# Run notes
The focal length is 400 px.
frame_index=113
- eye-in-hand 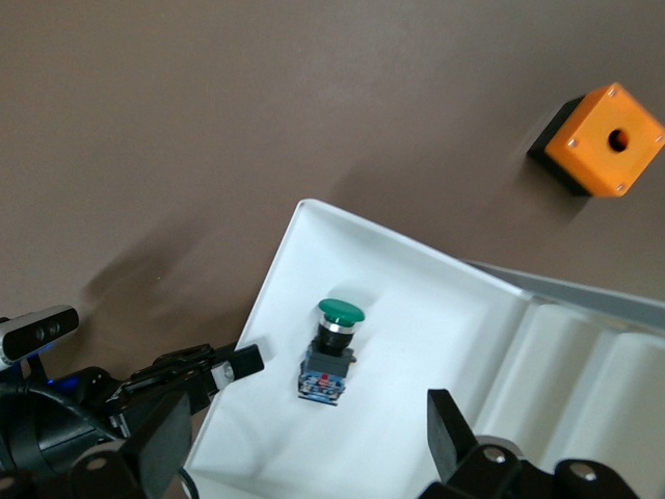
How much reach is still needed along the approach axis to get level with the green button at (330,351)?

roughly 15.2 centimeters

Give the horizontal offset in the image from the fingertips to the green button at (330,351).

right by 0.9 centimeters

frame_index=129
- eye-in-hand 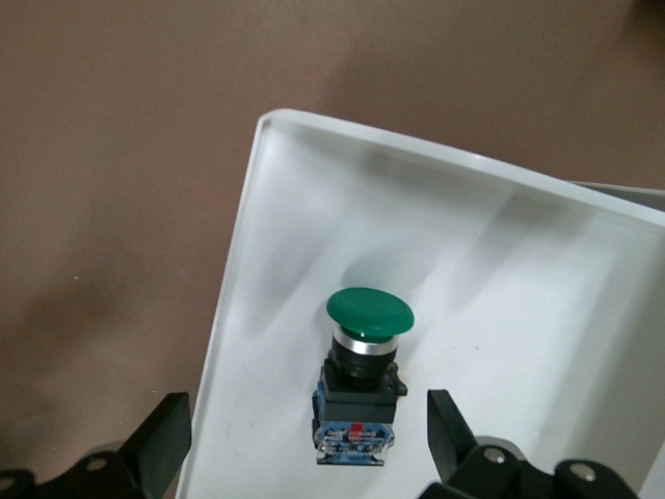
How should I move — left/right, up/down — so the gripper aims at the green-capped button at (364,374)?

right by 2.4 centimeters, up by 0.5 centimeters

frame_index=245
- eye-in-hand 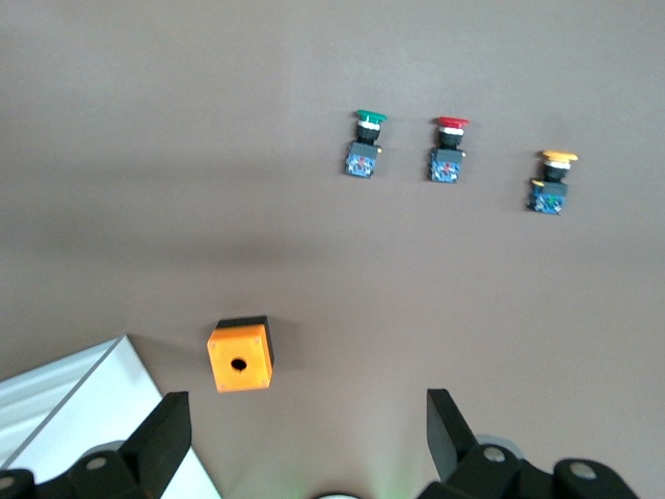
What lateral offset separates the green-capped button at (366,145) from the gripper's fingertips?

right by 5.2 centimeters

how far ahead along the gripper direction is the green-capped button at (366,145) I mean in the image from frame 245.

roughly 34.0 centimeters

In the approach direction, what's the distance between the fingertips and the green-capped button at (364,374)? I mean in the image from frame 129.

roughly 1.1 centimeters

